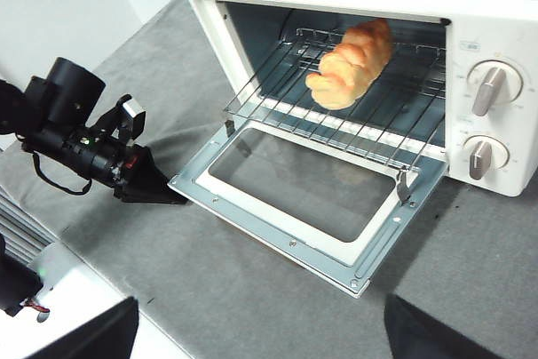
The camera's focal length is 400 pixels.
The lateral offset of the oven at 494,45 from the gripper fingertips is 153mm to the right.
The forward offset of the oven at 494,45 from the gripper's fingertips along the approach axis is 182mm.
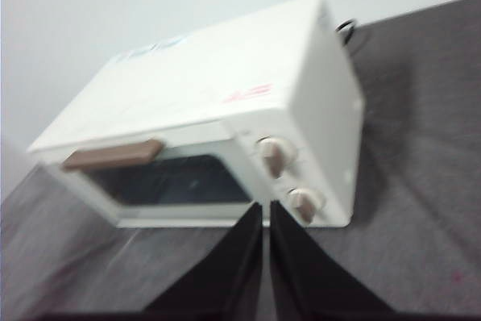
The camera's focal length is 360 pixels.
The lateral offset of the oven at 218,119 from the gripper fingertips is 40mm to the left.
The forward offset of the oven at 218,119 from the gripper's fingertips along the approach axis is 194mm.
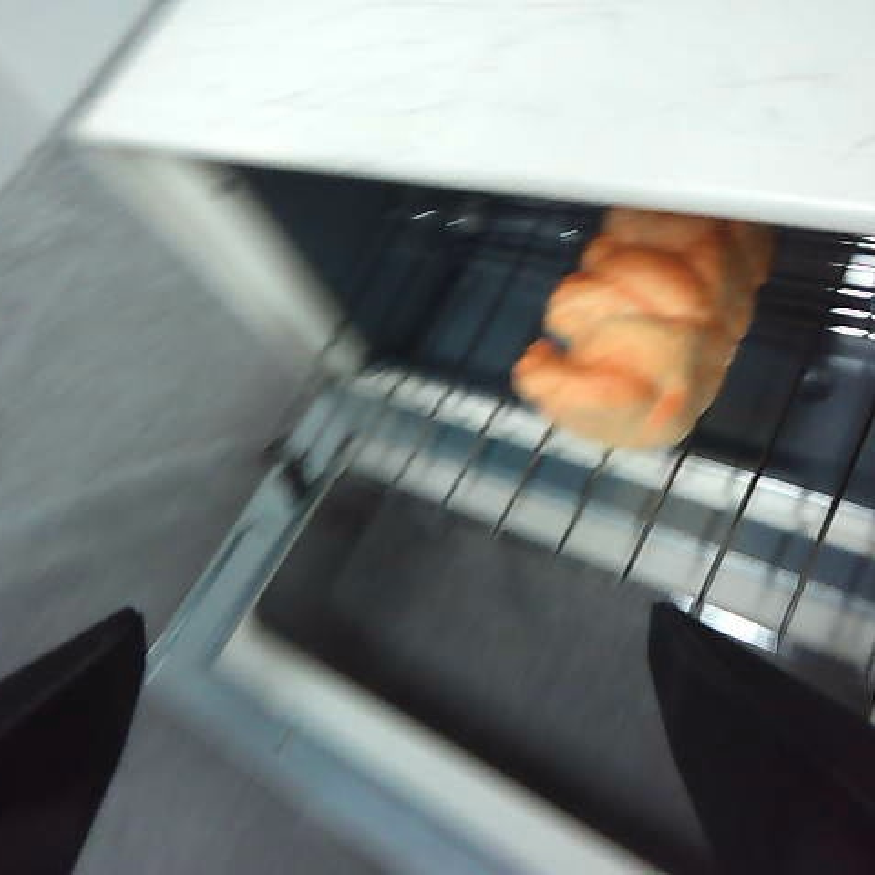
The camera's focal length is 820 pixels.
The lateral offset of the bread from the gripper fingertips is 72mm to the right.
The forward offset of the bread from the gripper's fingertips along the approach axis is 126mm.
